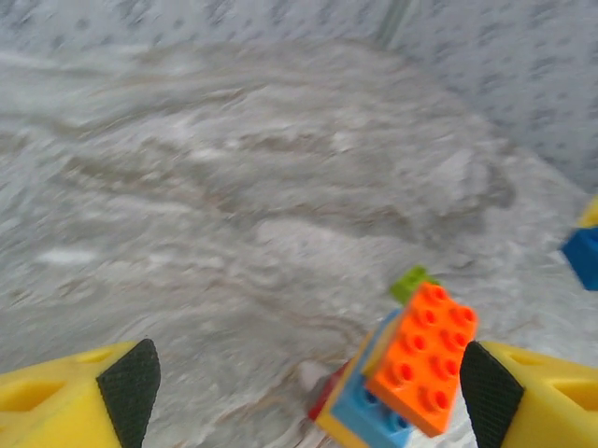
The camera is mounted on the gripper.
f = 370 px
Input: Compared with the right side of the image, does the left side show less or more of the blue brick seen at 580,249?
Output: Less
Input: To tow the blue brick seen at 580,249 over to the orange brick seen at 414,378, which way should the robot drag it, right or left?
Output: Left
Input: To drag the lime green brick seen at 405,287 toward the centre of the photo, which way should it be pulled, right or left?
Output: Left
